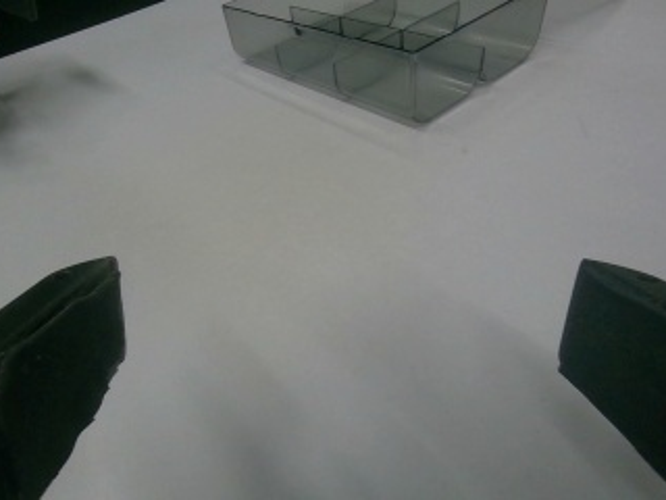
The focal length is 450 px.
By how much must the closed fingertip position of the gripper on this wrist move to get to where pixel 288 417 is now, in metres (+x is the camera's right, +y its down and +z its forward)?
(-0.014, 0.049, 0.036)

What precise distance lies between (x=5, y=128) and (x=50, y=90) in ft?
0.194

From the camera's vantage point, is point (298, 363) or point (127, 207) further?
point (127, 207)

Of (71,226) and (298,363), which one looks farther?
(71,226)

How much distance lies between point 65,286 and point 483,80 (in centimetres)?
27.0

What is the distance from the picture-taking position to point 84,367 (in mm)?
71

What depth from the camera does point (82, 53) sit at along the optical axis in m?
0.427

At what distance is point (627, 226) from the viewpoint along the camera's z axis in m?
0.194

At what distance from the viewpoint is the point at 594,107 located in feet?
0.845

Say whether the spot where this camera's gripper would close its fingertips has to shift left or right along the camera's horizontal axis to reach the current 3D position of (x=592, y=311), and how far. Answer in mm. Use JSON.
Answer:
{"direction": "right", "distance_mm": 47}

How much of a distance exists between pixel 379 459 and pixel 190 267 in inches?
4.56

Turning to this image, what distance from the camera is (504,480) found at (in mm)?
131

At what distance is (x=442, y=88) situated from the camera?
0.255 m

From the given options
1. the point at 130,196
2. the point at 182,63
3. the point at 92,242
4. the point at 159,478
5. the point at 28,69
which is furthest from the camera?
the point at 28,69

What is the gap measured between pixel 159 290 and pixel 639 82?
0.285 m

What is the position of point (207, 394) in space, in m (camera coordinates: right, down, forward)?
(-0.045, 0.051, 0.157)

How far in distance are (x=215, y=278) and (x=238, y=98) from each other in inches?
6.70

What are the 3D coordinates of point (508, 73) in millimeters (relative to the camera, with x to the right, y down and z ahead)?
(110, -111, 295)

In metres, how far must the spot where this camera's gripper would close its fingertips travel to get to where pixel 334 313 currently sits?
0.066

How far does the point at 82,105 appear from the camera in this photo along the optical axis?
340 millimetres

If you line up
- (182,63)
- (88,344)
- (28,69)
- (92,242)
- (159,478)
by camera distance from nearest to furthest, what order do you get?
(88,344) → (159,478) → (92,242) → (182,63) → (28,69)

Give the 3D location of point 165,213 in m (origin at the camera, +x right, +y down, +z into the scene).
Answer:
(-0.088, -0.019, 0.232)

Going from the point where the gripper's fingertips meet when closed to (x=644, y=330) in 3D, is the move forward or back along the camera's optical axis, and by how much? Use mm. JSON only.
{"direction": "back", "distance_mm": 37}

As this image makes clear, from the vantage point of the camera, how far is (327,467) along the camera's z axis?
136mm

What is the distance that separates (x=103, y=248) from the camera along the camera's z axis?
0.217m

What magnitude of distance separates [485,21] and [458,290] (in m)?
0.158

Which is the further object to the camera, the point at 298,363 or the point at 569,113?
the point at 569,113
